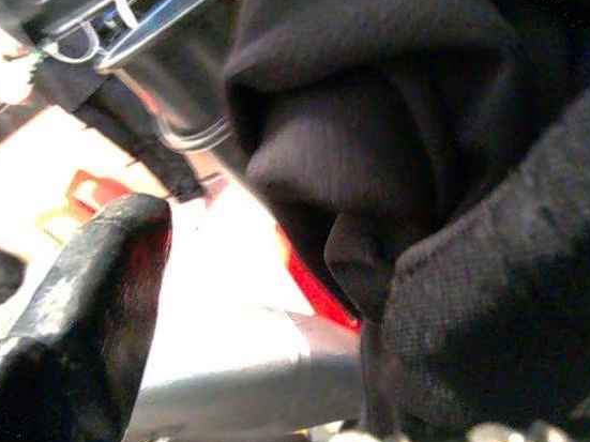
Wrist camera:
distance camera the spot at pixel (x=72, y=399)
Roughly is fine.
In this image, the depth of the spot at pixel (x=72, y=399) is roughly 6 centimetres.

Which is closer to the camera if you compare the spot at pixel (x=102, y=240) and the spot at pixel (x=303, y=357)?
Weighing the spot at pixel (x=102, y=240) against the spot at pixel (x=303, y=357) for camera distance, the nearer is the spot at pixel (x=102, y=240).

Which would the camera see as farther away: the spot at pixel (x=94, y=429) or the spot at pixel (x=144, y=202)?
Depth comparison of the spot at pixel (x=94, y=429) and the spot at pixel (x=144, y=202): the farther is the spot at pixel (x=144, y=202).

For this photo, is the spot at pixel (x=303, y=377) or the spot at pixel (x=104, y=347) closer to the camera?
Measured from the camera, the closer of the spot at pixel (x=303, y=377) and the spot at pixel (x=104, y=347) is the spot at pixel (x=104, y=347).

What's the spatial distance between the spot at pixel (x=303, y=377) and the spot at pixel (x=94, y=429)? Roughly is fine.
Between the spot at pixel (x=303, y=377) and the spot at pixel (x=94, y=429), the distance is 24 centimetres.

